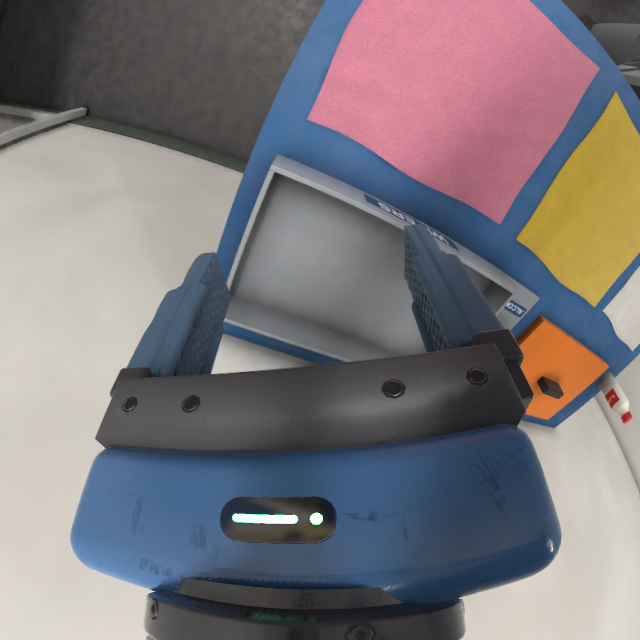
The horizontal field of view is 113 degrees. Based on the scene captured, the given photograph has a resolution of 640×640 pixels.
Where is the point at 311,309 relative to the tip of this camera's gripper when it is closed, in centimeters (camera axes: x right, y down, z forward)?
(-0.7, 1.4, 26.3)

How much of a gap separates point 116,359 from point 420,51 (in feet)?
1.537

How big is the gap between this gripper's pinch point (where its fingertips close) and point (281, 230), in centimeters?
20.8

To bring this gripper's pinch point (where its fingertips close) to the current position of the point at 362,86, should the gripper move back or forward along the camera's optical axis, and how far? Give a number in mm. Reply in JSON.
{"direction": "forward", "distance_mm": 94}

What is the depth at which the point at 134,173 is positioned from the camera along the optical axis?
0.671 metres

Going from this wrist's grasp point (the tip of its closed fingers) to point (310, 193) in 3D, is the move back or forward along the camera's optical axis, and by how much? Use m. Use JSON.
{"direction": "forward", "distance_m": 0.164}

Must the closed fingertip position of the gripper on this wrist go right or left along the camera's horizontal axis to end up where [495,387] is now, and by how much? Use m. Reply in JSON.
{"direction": "right", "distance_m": 0.039}

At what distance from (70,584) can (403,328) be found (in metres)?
0.487

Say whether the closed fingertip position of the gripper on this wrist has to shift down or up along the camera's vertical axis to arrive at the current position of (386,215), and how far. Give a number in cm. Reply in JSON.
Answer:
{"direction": "up", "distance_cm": 7.0}

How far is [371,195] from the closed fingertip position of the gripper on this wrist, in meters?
0.208

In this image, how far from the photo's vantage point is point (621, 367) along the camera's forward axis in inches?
21.05

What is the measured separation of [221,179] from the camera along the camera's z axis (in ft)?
2.776

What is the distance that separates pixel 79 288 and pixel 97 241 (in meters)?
0.125

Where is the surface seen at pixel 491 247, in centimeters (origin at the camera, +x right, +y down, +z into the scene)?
(21.3, -9.0, 35.7)

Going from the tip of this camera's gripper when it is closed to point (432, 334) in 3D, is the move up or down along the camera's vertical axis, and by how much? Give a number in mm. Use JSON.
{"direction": "down", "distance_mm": 32}

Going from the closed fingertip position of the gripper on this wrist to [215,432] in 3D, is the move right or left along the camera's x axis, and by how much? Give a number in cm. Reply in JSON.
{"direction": "left", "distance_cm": 1.7}

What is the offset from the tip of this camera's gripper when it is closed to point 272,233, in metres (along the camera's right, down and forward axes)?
(-0.048, -0.068, 0.194)

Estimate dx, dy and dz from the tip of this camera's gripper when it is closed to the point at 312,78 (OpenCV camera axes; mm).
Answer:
(-3, -196, 91)

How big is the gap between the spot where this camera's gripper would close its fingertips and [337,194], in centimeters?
14.9

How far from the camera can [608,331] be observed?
0.455 metres
